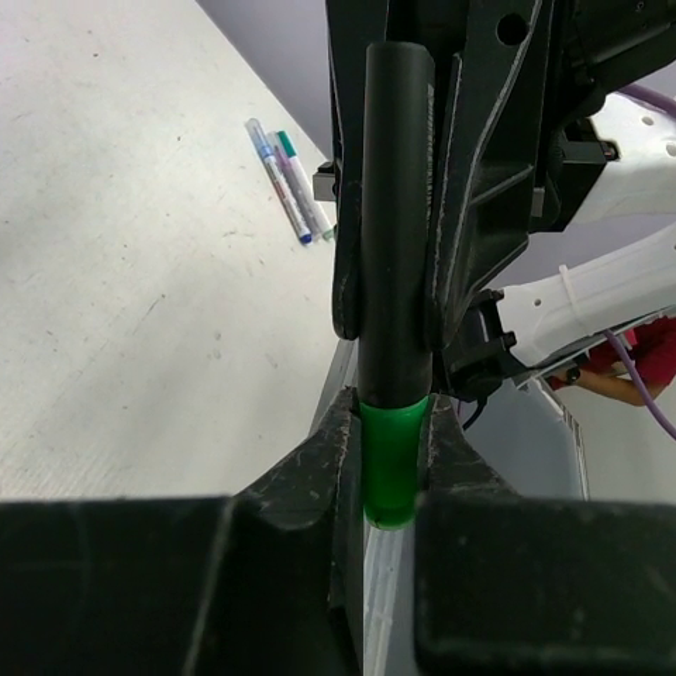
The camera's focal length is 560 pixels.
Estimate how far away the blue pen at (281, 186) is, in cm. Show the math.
Physical span ≈ 13.7 cm
Endpoints: (250, 120), (308, 243)
Span in pixels = √((308 - 250)² + (243 - 120)²) = 136 px
Depth = focal length × physical span / span in pixels = 560 × 13.7 / 136 = 56.4 cm
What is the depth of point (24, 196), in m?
0.33
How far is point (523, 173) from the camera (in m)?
0.17
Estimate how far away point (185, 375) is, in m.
0.38
